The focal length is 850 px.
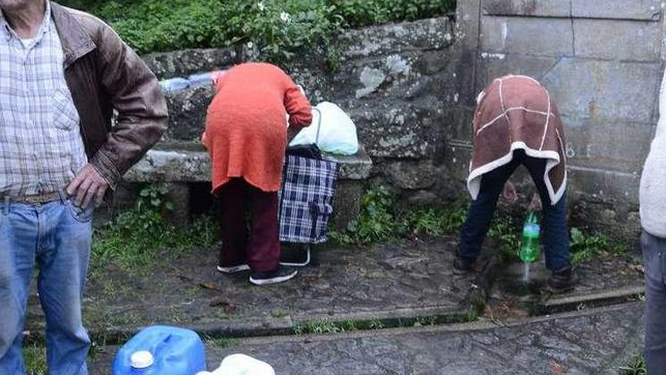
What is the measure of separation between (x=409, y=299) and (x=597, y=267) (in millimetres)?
1645

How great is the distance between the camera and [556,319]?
5.48m

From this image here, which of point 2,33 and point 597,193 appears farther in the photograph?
point 597,193

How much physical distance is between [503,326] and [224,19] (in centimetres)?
350

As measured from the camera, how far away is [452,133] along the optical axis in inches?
286

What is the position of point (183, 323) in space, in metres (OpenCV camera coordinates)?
(-0.90, 0.83, 5.14)

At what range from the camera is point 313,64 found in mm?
7064

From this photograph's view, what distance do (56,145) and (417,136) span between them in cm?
415

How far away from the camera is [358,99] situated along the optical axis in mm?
7197

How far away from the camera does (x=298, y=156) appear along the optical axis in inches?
241

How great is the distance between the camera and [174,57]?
6.95 meters

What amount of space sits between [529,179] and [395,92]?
1333 mm

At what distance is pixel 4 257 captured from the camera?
3.44 meters

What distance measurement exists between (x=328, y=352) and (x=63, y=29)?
7.82ft

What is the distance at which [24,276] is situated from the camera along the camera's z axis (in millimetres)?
3565

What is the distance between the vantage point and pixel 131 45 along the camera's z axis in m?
6.90

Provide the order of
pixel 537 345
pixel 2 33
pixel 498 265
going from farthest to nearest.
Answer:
pixel 498 265
pixel 537 345
pixel 2 33

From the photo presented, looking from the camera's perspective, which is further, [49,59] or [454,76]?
[454,76]

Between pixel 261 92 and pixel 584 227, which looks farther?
pixel 584 227

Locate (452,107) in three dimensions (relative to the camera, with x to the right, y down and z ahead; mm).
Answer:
(1011, -681, 7224)

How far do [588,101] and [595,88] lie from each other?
107mm

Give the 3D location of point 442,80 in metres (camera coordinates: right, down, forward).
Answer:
(0.93, -0.91, 7.21)

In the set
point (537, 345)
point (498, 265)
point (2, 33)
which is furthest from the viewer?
point (498, 265)
